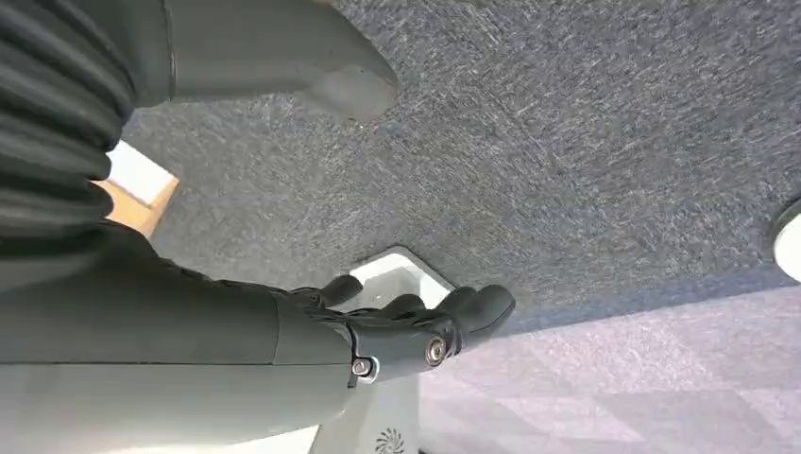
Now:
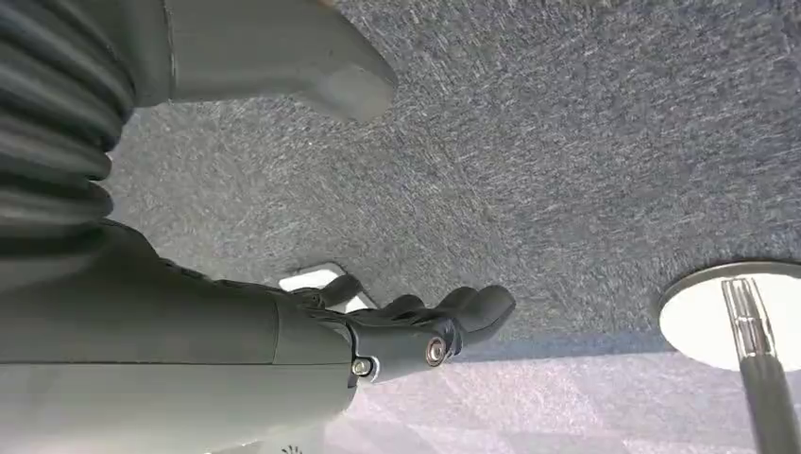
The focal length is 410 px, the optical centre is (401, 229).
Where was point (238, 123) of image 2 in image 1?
[288, 121]
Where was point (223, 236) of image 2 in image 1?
[290, 237]
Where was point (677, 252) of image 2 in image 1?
[789, 170]
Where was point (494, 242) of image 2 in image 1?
[567, 196]
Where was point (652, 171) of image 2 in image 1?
[748, 81]
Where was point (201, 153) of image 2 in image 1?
[258, 158]
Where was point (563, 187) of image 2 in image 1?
[640, 121]
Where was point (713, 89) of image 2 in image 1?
out of view
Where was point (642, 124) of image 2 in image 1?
[732, 28]
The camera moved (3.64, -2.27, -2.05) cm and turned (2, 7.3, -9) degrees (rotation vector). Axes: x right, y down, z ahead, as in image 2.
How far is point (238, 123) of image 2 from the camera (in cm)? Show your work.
Match in image 1: (288, 121)
Lens distortion: small
With the camera's turn undone = (288, 121) rotated by (-2, -7.3, 9) degrees = (249, 111)
Parallax in y = 111 - 123 = -12 px
Pixels from centre = 111 - 229 = -118 px
Depth = (focal length * move down - pixels from centre * move ahead) / parallax = (410 * (-2.27) - (-118) * (-2.05)) / (-12) = (-930.7 - 241.9) / (-12) = -1172.6 / (-12) = 97.7 cm
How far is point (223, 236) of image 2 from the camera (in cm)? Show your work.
Match in image 1: (290, 237)
Lens distortion: small
With the camera's turn undone = (290, 237) rotated by (-2, -7.3, 9) degrees = (231, 229)
Parallax in x = 231 - 223 = 8 px, too small to triangulate
Depth by eye: about 135.9 cm
